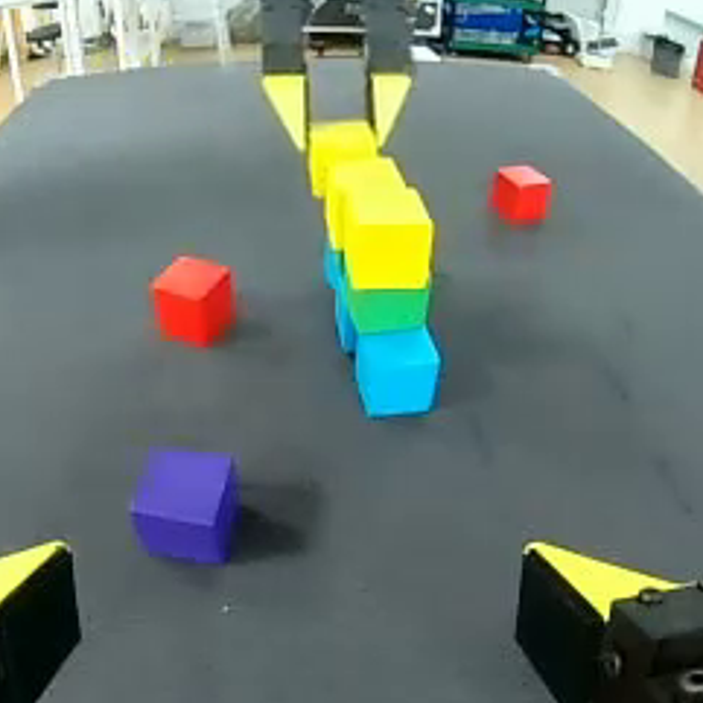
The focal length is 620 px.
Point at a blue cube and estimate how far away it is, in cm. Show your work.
Position in the image: (401, 360)
Edge pixels: (356, 378), (437, 368)
Apparent size = √((437 - 356)² + (378 - 368)²) = 82 px
Real size ≈ 3.5 cm
Distance = focal length × real size / apparent size = 620 × 3.5 / 82 = 26.5 cm
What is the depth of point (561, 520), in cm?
22.7
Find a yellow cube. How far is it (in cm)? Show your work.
Position in the image: (389, 220)
Edge pixels: (389, 188), (389, 287)
Apparent size = 287 - 188 = 99 px
Real size ≈ 3.9 cm
Distance = focal length × real size / apparent size = 620 × 3.9 / 99 = 24.4 cm
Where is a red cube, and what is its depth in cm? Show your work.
Position in the image: (193, 293)
Edge pixels: (192, 258), (192, 342)
Apparent size = 342 - 258 = 84 px
Real size ≈ 4.3 cm
Distance = focal length × real size / apparent size = 620 × 4.3 / 84 = 31.7 cm
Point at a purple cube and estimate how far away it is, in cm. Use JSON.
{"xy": [188, 488], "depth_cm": 20.3}
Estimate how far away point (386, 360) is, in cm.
25.6
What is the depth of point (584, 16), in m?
3.872
